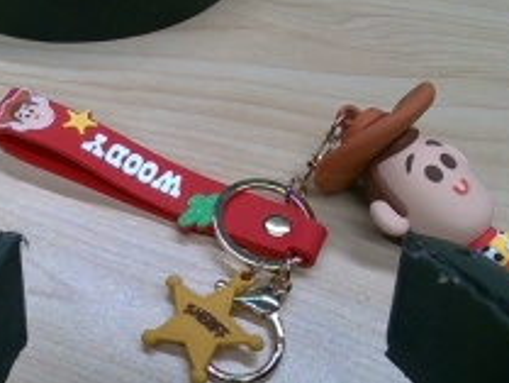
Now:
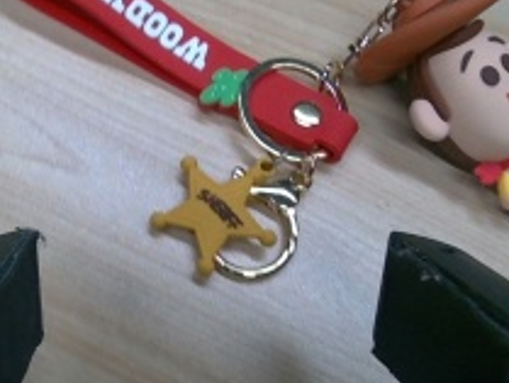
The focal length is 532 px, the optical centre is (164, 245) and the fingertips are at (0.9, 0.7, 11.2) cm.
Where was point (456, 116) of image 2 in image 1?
[413, 211]
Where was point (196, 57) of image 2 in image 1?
[171, 187]
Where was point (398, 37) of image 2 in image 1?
[346, 150]
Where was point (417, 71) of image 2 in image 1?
[370, 177]
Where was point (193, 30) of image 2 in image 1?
[167, 165]
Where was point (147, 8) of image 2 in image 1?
[124, 151]
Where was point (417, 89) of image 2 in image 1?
[374, 192]
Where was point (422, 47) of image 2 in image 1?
[369, 156]
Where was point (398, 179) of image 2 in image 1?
[373, 274]
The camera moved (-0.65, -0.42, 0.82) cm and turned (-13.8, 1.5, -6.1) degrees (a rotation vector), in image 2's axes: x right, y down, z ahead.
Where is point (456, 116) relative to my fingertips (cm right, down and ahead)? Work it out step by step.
Match in image 1: (413, 211)
Lens distortion: small
Without the rotation = (413, 211) rotated by (13.8, -1.5, 6.1) degrees = (415, 107)
Disparity in x = 415 − 456 = -41 px
Pixels from centre = 415 − 164 = 251 px
Depth = (focal length × move right − pixels from centre × move ahead) ÷ disparity = (532 × (-0.65) − 251 × 0.82) ÷ (-41) = (-345.8 − 205.82) ÷ (-41) = -551.62 ÷ (-41) = 13.5 cm
Right of the camera = (x − centre x) × depth ÷ focal length = (456 − 164) × 13.5 ÷ 532 = 7.4 cm
Down from the camera = (y − centre y) × depth ÷ focal length = (116 − 245) × 13.5 ÷ 532 = -3.3 cm
From the fingertips = (right, down, depth) − fingertips = (7.4, -3.3, 13.5) − (0.9, 0.7, 11.2) = (6.5, -4.0, 2.3) cm
Would the fingertips close on that exact spot? no
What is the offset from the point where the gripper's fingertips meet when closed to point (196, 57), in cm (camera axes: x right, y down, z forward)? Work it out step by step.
Match in image 1: (171, 187)
Lens distortion: small
Without the rotation = (171, 187) rotated by (13.8, -1.5, 6.1) degrees = (171, 52)
Disparity in x = 171 − 196 = -25 px
Pixels from centre = 171 − 164 = 7 px
Depth = (focal length × move right − pixels from centre × move ahead) ÷ disparity = (532 × (-0.65) − 7 × 0.82) ÷ (-25) = (-345.8 − 5.74) ÷ (-25) = -351.54 ÷ (-25) = 14.1 cm
Right of the camera = (x − centre x) × depth ÷ focal length = (196 − 164) × 14.1 ÷ 532 = 0.8 cm
Down from the camera = (y − centre y) × depth ÷ focal length = (57 − 245) × 14.1 ÷ 532 = -5.0 cm
From the fingertips = (right, down, depth) − fingertips = (0.8, -5.0, 14.1) − (0.9, 0.7, 11.2) = (-0.1, -5.7, 2.9) cm
Would the fingertips close on that exact spot? no
